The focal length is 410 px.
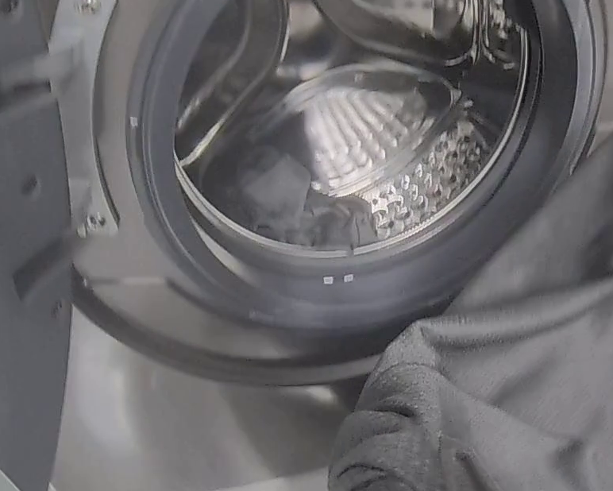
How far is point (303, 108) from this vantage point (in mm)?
518

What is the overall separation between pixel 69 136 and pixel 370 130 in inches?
17.44

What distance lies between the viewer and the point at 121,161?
207 mm

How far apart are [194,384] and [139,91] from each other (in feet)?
0.77

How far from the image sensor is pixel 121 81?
0.18 metres

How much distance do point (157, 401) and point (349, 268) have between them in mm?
201

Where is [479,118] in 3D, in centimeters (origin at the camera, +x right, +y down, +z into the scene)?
(23.4, -17.8, 52.0)

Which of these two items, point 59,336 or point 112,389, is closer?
point 59,336

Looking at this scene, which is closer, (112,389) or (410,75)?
(112,389)

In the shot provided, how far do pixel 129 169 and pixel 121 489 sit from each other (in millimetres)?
368

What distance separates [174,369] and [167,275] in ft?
0.27

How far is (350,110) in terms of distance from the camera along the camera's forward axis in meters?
0.54

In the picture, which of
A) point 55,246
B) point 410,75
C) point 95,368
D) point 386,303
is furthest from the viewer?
point 410,75

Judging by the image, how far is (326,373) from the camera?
37.5cm

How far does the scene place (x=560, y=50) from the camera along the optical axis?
24.1 cm

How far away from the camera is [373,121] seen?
0.56 metres

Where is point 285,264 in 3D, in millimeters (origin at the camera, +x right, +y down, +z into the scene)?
(-18, 17, 363)

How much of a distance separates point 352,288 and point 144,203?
19.9 centimetres

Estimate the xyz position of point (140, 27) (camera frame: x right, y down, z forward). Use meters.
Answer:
(-0.078, -0.094, 0.171)

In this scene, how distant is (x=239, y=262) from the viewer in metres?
0.32

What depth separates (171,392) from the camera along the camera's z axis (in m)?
0.33

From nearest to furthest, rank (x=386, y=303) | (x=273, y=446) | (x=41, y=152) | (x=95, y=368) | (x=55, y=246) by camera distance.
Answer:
1. (x=41, y=152)
2. (x=55, y=246)
3. (x=95, y=368)
4. (x=386, y=303)
5. (x=273, y=446)
